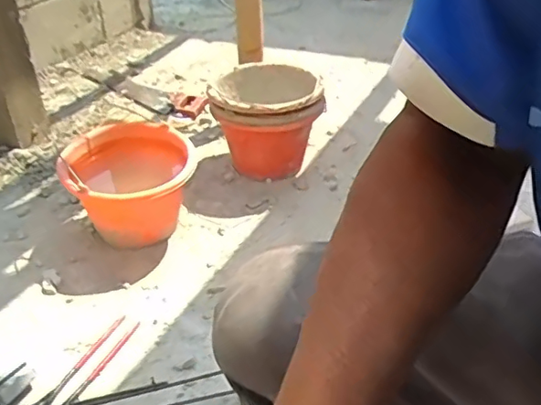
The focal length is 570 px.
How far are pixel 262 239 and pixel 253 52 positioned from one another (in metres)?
0.590

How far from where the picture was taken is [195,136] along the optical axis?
1.507m

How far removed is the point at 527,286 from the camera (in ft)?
1.301

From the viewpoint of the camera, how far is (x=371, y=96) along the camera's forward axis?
169.2 centimetres

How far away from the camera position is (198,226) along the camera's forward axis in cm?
114.0

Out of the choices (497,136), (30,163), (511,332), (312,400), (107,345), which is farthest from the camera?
(30,163)

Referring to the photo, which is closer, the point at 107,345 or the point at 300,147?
the point at 107,345

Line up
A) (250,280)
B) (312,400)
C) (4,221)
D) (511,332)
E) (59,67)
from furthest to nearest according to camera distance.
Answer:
(59,67) > (4,221) > (250,280) > (511,332) > (312,400)

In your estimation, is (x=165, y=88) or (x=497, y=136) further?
(x=165, y=88)

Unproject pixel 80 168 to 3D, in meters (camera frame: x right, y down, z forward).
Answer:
(-0.374, -0.067, 1.112)

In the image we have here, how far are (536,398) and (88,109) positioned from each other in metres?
1.540

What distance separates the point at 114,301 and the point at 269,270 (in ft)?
2.044

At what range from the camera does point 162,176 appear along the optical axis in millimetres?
1286

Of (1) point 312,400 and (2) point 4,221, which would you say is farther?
(2) point 4,221

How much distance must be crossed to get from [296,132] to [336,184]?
152mm

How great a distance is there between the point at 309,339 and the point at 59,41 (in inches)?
78.72

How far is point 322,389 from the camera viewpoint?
0.244 m

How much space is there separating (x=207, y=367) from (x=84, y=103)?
1.093m

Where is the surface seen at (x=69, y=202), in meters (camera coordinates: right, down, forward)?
(-0.437, 0.000, 1.226)

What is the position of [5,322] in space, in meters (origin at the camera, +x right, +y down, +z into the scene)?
(-0.445, 0.200, 0.940)

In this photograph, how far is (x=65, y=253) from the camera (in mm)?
1069

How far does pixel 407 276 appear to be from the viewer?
27.6 centimetres

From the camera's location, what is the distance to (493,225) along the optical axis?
320mm
